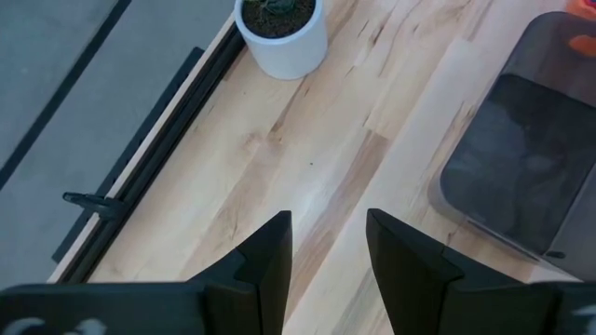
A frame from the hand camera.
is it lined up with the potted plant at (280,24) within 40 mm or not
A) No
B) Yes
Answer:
A) No
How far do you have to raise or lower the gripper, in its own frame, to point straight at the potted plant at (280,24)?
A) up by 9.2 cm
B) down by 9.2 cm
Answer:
A) up by 9.2 cm
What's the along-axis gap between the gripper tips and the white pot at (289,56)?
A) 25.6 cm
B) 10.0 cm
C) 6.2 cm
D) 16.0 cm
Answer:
A) 25.6 cm
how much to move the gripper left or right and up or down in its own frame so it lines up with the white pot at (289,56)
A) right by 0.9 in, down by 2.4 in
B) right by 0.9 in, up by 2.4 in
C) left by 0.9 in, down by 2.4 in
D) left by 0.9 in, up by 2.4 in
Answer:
D) left by 0.9 in, up by 2.4 in
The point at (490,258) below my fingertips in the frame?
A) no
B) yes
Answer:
B) yes
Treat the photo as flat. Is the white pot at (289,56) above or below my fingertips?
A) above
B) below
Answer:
A) above
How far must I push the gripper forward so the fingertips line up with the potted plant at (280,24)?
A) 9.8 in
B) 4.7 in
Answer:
A) 9.8 in
